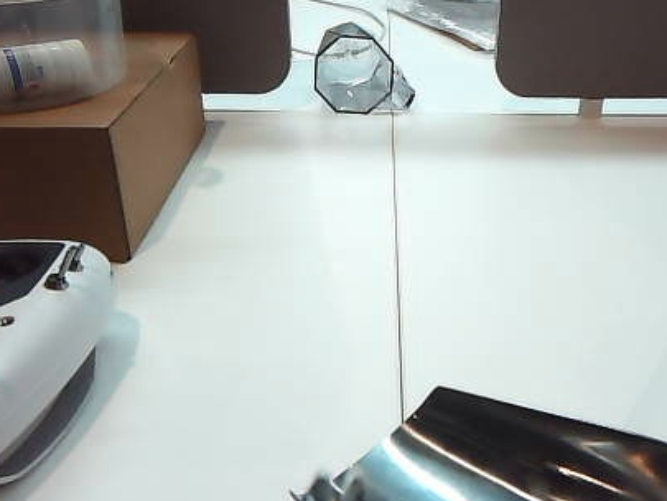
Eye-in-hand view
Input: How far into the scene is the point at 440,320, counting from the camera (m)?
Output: 0.43
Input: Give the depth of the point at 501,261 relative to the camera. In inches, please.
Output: 19
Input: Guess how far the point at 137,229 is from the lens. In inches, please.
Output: 19
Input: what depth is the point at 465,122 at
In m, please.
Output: 0.71
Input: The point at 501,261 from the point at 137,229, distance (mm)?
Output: 236
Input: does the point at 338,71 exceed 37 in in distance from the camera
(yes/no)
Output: No.
